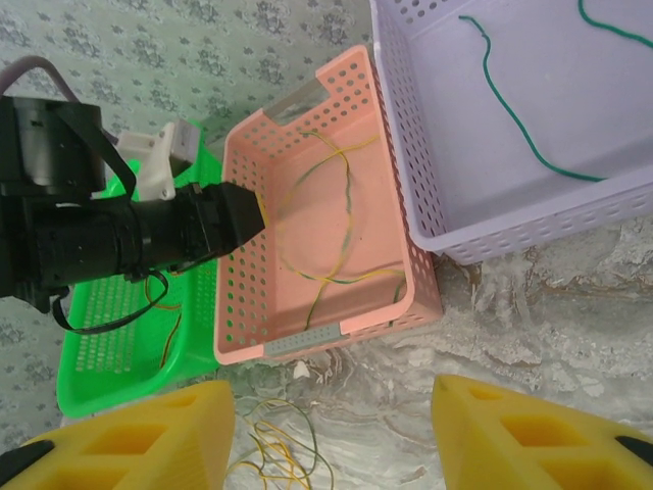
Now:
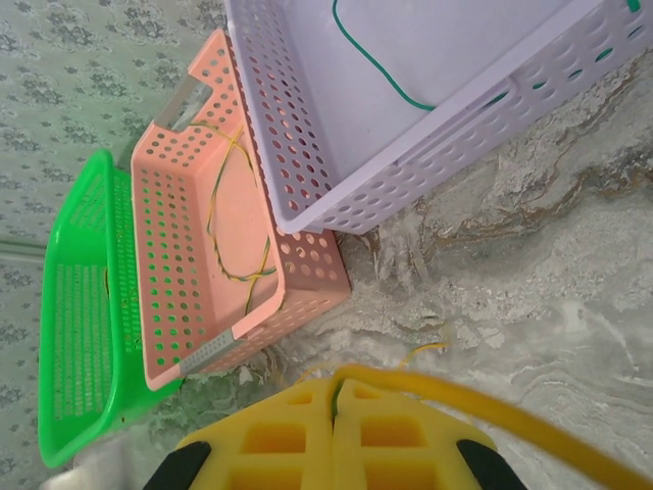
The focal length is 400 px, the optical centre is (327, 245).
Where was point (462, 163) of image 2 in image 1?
[588, 226]
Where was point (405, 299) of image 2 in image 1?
[501, 334]
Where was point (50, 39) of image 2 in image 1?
[179, 8]
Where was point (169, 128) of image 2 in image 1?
[273, 119]
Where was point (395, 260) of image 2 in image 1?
[495, 296]
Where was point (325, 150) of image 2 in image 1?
[438, 180]
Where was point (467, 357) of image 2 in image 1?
[561, 399]
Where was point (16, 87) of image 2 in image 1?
[127, 42]
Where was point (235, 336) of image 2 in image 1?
[342, 331]
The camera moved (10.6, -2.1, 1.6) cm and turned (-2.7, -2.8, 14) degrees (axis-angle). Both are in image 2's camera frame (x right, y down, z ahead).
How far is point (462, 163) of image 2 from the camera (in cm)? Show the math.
In image 1: (588, 226)
Lens distortion: small
Without the rotation = (588, 226) rotated by (2.7, 2.8, -14) degrees = (603, 139)
Disparity in x = 603 - 462 = 141 px
Pixels from centre = 603 - 327 = 276 px
Depth = (focal length × move right - pixels from centre × move ahead) / disparity = (400 × 10.6 - 276 × 1.6) / 141 = (4240 - 441.6) / 141 = 3798.4 / 141 = 26.9 cm
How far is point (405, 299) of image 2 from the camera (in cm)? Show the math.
In image 1: (501, 334)
Lens distortion: small
Without the rotation = (501, 334) rotated by (2.7, 2.8, -14) degrees = (538, 269)
Disparity in x = 538 - 405 = 133 px
Pixels from centre = 538 - 327 = 211 px
Depth = (focal length × move right - pixels from centre × move ahead) / disparity = (400 × 10.6 - 211 × 1.6) / 133 = (4240 - 337.6) / 133 = 3902.4 / 133 = 29.3 cm
